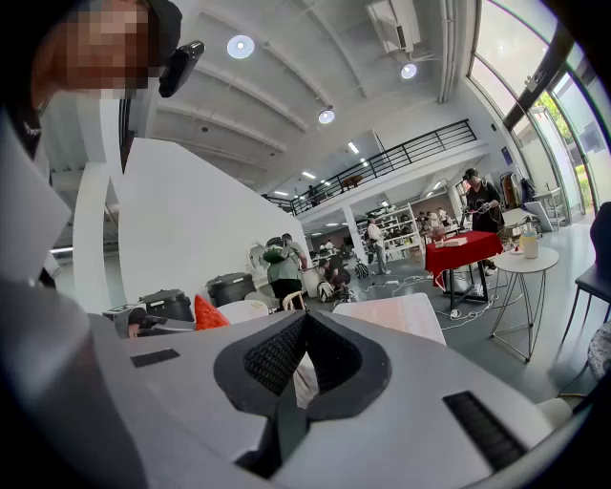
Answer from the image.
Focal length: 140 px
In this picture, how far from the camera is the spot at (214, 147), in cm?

The spot at (214, 147) sits about 480.2 cm away.

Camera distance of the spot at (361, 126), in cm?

About 468.8 cm from the camera.

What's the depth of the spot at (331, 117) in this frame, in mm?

Looks like 3758 mm.

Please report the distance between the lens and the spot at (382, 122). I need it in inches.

Roughly 166.6 in.

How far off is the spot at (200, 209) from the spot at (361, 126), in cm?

About 618.5 cm.

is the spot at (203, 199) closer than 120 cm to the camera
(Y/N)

N

